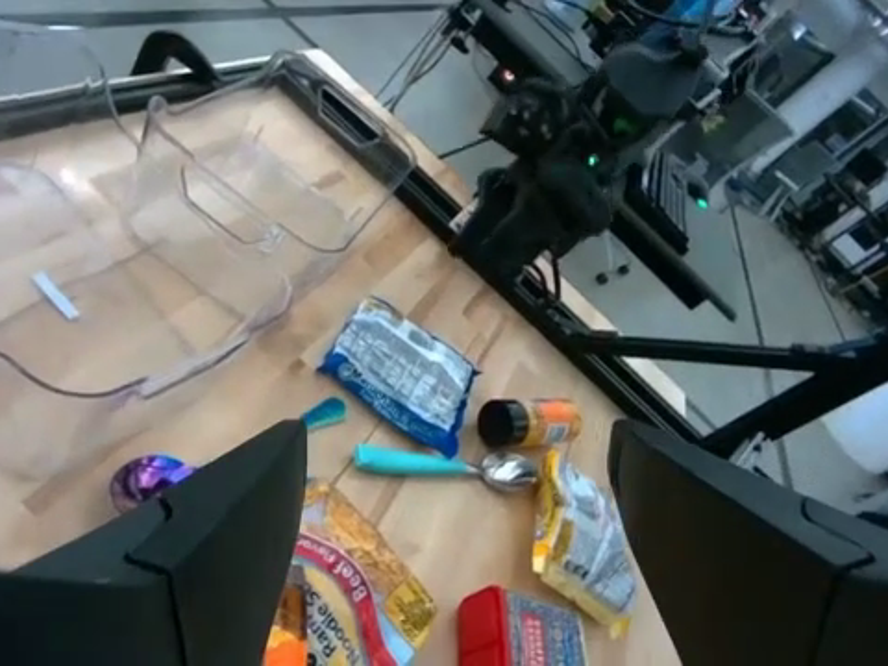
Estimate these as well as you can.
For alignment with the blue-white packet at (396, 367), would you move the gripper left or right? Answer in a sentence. With the gripper as reference, the blue-white packet at (396, 367) sits to the left.
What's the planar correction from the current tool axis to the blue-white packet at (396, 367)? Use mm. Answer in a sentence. To line the gripper up with the blue-white packet at (396, 367) in its own frame, it should move 22 mm to the left and 145 mm down.
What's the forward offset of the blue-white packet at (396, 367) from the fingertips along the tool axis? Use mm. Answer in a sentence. To be level with the blue-white packet at (396, 367), the gripper must still advance 383 mm.
